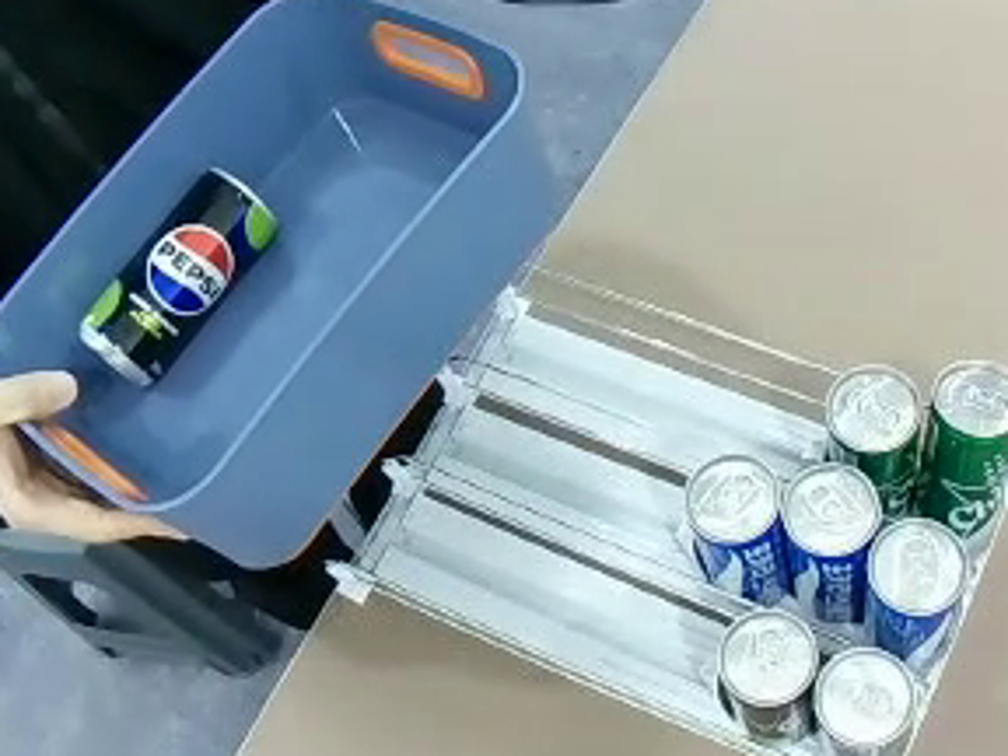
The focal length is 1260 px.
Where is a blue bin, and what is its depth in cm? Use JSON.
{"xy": [369, 117], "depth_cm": 71.1}
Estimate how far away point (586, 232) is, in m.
0.909
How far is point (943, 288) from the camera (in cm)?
84.7
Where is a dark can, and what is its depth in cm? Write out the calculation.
Location: (166, 292)
Opposite edges: (109, 362), (250, 192)
Span in the image = sqrt((250 - 109)^2 + (362 - 192)^2) = 221 px
Real span: about 11.9 cm
Distance from the camera = focal length * real span / span in the image = 1260 * 11.9 / 221 = 67.8 cm
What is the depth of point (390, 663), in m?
0.799
